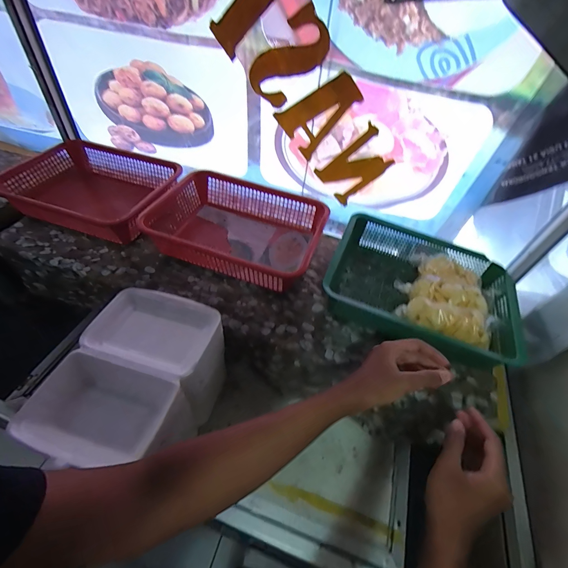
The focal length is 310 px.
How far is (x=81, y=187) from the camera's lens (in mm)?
786

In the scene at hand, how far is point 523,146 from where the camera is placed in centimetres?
61.8

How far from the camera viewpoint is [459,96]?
0.640 m

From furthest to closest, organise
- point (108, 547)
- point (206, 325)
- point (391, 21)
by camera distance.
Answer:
point (391, 21) > point (206, 325) > point (108, 547)

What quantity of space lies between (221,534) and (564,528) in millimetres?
1122

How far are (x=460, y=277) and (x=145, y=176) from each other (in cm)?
81.1

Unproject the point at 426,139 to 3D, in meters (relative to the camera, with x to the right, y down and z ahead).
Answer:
(0.340, -0.342, 0.726)

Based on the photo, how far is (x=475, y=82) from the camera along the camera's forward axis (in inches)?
24.20

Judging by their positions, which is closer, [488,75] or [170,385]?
[170,385]

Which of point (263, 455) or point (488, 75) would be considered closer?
point (263, 455)

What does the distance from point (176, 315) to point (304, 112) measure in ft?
1.428

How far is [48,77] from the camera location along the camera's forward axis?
97.6 cm

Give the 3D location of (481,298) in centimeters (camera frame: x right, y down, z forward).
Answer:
(37.5, 2.7, 58.1)

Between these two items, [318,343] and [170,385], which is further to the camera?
[318,343]

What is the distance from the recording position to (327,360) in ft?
1.762

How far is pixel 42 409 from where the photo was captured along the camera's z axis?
1.341 feet

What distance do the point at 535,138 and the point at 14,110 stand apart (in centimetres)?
142.1

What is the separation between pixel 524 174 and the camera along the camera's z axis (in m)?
0.639

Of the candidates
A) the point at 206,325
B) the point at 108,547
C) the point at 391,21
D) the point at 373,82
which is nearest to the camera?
the point at 108,547

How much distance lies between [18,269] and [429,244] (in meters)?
0.945

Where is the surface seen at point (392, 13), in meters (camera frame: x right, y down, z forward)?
(0.200, -0.501, 0.565)

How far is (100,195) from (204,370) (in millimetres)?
556

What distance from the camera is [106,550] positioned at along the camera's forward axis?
0.266m
